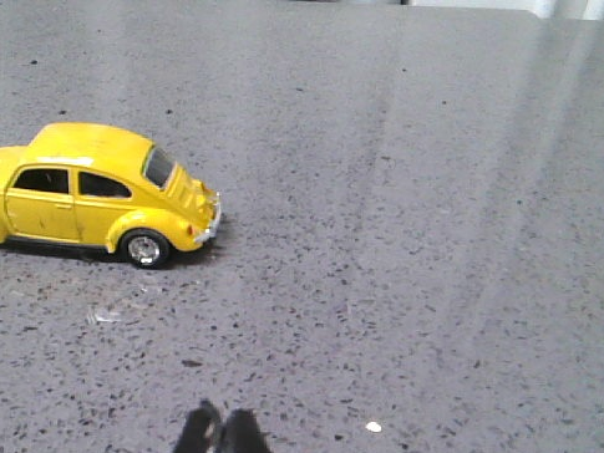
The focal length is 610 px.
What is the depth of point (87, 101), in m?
0.364
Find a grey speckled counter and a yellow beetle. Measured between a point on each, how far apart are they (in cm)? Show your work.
Grey speckled counter: pixel (416, 249), depth ~ 24.8 cm
Yellow beetle: pixel (77, 192), depth ~ 22.1 cm
Gap across the image ~ 13.3 cm
Depth gap = 24.8 - 22.1 = 2.7 cm
Distance = sqrt(gap across the image**2 + depth gap**2) = sqrt(13.3**2 + 2.7**2) = 13.6 cm
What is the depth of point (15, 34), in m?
0.466
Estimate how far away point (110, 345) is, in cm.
19.8
